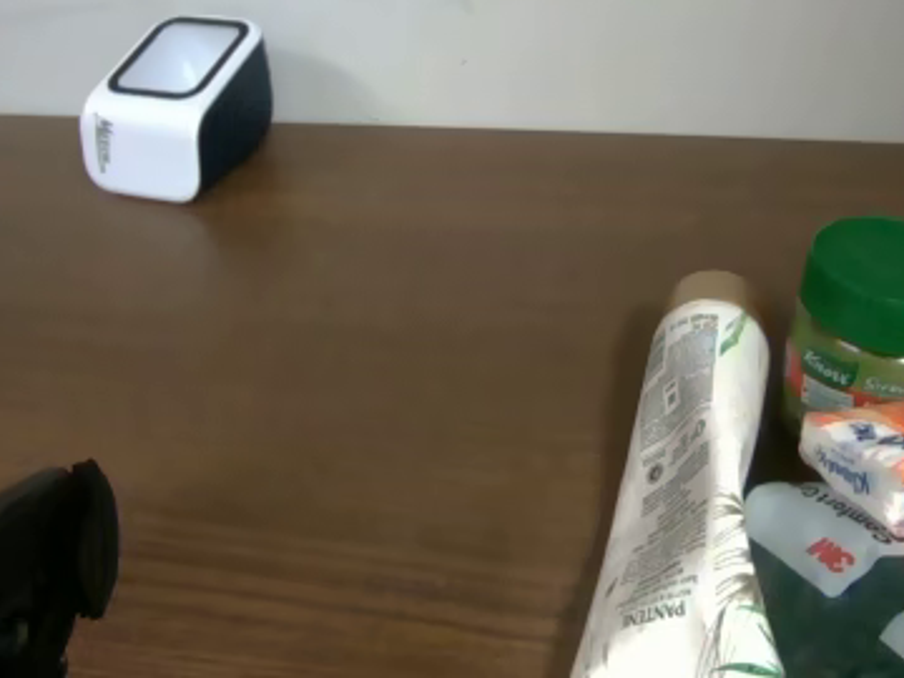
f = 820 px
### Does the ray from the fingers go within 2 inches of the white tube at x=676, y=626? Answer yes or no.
no

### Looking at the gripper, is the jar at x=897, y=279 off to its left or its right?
right

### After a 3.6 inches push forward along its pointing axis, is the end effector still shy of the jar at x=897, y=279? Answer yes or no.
yes

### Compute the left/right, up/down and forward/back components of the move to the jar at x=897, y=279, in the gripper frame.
right: 5.7 inches; down: 2.7 inches; forward: 7.4 inches

